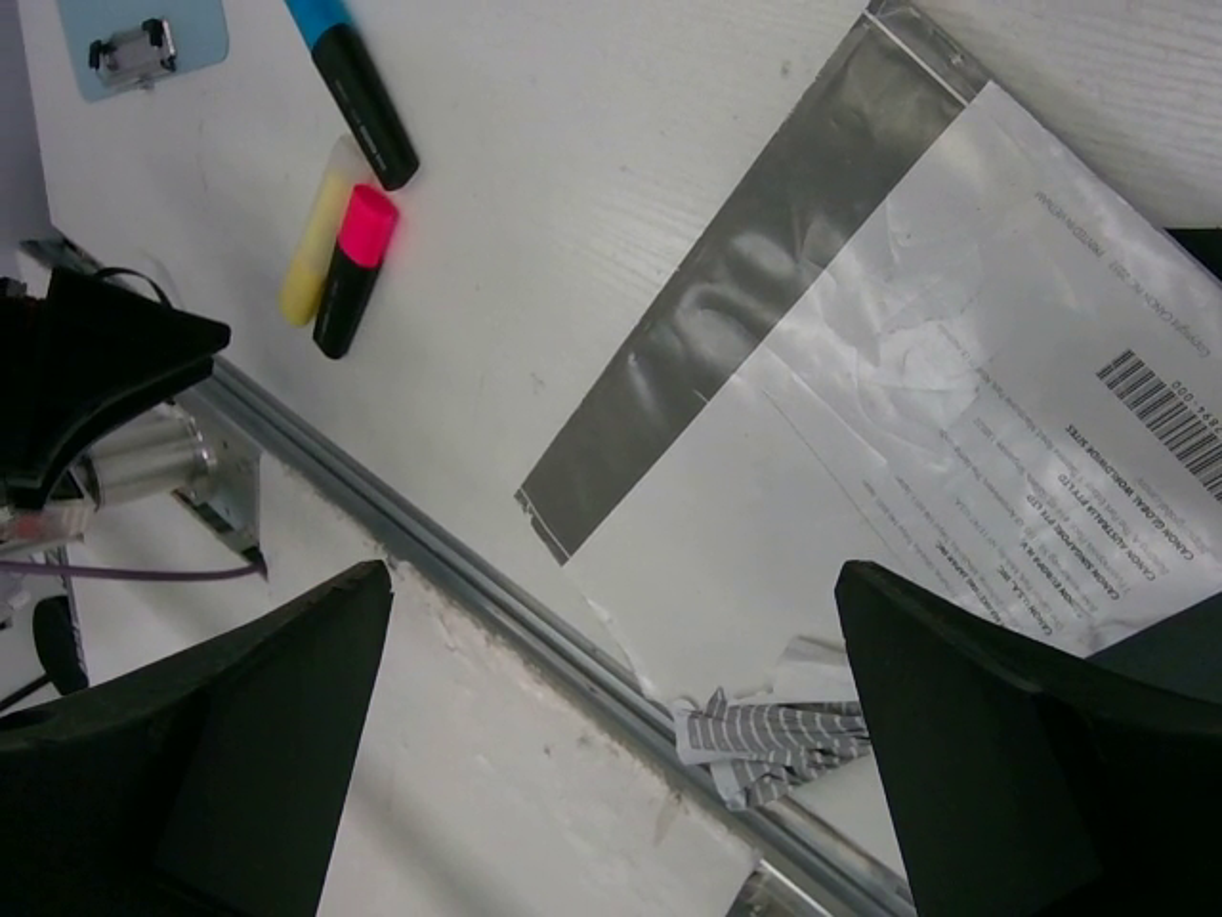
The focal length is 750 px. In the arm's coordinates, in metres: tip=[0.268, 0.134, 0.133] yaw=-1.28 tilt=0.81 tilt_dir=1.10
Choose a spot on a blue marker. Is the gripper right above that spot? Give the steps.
Blue marker: at (379, 128)
Spot straight below the gripper: (851, 432)
Gap right in the picture ~ -0.233 m
Gap up in the picture ~ 0.108 m
Picture right, in the arm's axes = (cos(yaw), sin(yaw)) = (cos(-1.28), sin(-1.28)) = (0.287, -0.958)
Picture up, in the arm's axes = (-sin(yaw), cos(yaw)) = (0.958, 0.287)
Move = gap right * picture right + gap up * picture up = -0.233 * (0.287, -0.958) + 0.108 * (0.958, 0.287) = (0.037, 0.254) m
New position = tip + move = (0.268, 0.134) + (0.037, 0.254) = (0.305, 0.388) m
Distance to move = sqrt(0.037**2 + 0.254**2) = 0.257 m
Lined up (within 0.02 m)? 0.257 >= 0.02, so no
